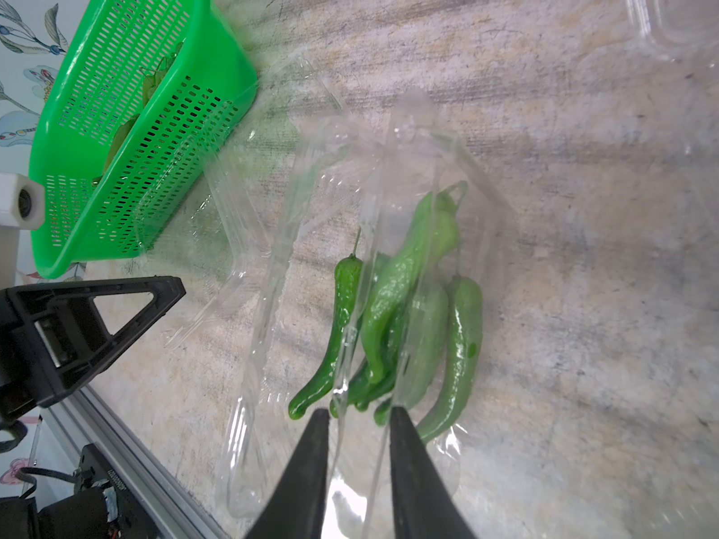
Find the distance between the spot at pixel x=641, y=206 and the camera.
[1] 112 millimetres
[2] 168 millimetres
[2]
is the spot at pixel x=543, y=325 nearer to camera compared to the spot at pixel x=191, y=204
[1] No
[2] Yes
[2]
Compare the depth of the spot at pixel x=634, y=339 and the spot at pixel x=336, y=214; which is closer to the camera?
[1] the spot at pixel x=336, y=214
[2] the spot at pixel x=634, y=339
[2]
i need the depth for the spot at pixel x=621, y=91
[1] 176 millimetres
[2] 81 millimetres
[1]
